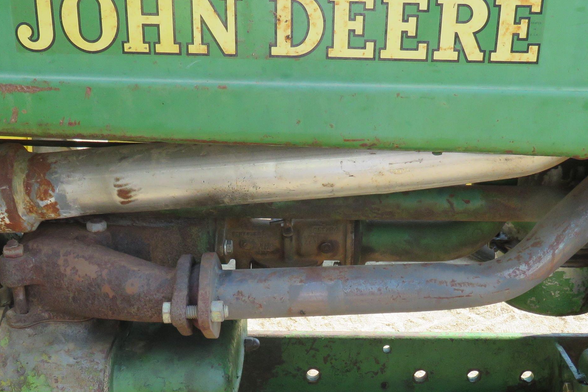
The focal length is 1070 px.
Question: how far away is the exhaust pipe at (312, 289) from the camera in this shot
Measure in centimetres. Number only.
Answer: 111.9

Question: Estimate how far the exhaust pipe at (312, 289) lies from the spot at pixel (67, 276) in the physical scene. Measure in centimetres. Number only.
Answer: 26.0

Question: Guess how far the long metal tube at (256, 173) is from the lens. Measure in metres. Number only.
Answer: 1.065

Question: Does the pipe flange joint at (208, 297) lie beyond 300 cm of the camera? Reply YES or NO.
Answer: NO

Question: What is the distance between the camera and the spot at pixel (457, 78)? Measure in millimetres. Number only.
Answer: 970

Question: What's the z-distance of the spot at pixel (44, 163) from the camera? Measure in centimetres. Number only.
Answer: 108.7

